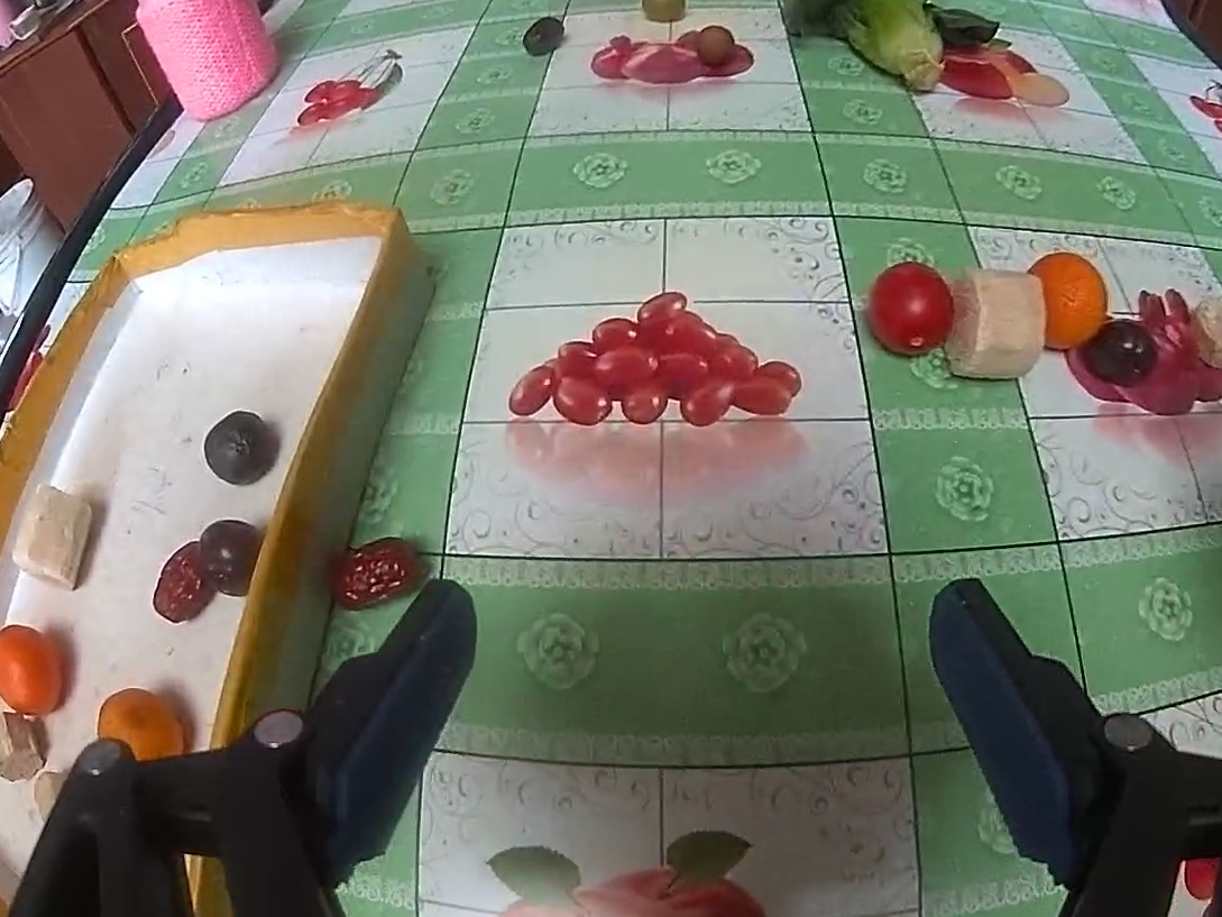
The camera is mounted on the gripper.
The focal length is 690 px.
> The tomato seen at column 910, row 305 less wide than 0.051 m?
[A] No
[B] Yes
[B] Yes
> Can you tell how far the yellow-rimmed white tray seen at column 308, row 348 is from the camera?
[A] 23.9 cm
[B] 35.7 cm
[A] 23.9 cm
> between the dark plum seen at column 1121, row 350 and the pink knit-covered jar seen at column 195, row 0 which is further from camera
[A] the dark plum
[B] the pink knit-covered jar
[B] the pink knit-covered jar
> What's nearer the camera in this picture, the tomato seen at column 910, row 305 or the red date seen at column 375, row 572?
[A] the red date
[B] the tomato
[A] the red date
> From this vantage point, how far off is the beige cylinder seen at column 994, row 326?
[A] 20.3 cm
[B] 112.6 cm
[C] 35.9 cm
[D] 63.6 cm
[A] 20.3 cm
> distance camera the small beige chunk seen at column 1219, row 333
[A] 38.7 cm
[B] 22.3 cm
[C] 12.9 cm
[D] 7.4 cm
[B] 22.3 cm
